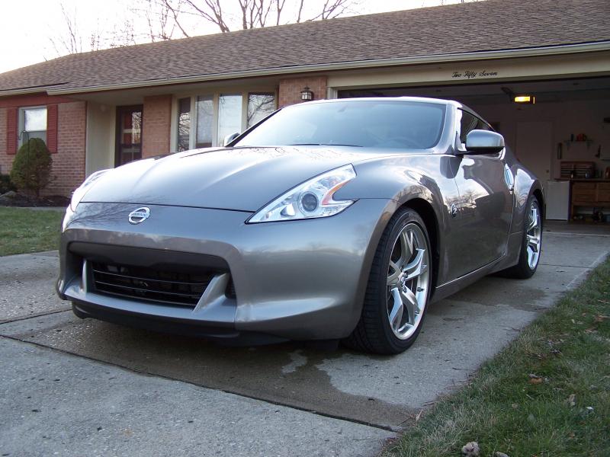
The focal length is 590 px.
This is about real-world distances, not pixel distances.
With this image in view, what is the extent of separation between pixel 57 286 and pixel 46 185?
1364cm

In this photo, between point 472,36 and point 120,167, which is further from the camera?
point 472,36

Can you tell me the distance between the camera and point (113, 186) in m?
3.11

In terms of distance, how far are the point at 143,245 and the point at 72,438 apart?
2.82 feet

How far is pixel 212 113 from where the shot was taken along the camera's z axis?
45.3 feet

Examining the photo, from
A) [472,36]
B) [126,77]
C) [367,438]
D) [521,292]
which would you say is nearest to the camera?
[367,438]

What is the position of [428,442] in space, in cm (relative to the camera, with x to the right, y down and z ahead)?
(42, 73, 200)

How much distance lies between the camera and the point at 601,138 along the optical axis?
46.8 feet

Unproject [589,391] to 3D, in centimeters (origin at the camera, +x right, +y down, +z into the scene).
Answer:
(119, 68, 246)

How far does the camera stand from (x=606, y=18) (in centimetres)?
1012

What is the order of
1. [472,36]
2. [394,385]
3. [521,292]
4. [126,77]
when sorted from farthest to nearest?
1. [126,77]
2. [472,36]
3. [521,292]
4. [394,385]

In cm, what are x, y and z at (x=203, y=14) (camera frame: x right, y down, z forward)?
(-546, -1160, 3170)

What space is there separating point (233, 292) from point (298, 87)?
9.67 metres

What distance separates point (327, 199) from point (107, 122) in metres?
14.8

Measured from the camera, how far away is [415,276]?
318 cm

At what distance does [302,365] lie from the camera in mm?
2881

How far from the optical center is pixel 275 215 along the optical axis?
8.50ft

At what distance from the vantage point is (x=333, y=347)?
9.06 ft

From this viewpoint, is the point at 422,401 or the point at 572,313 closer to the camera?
the point at 422,401

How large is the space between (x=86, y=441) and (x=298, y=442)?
29.3 inches

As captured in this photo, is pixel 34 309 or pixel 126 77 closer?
pixel 34 309

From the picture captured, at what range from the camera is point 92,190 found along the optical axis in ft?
10.4

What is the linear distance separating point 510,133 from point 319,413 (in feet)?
47.2
